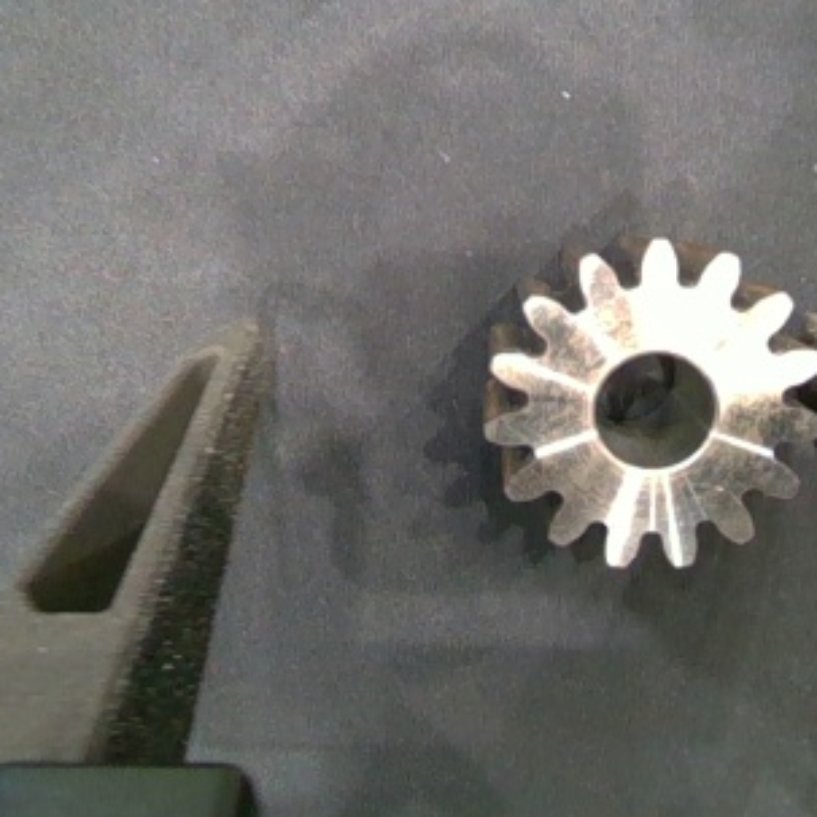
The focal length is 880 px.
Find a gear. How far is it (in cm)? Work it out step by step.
Pixel: (648, 419)
Opposite edges: (489, 403), (794, 403)
Size in pixels = 794 − 489 = 305 px
Real size ≈ 3.6 cm
Depth = focal length × real size / size in pixels = 880 × 3.6 / 305 = 10.4 cm
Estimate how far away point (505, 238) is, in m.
0.127
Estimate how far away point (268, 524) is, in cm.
13.8
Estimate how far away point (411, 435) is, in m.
0.134
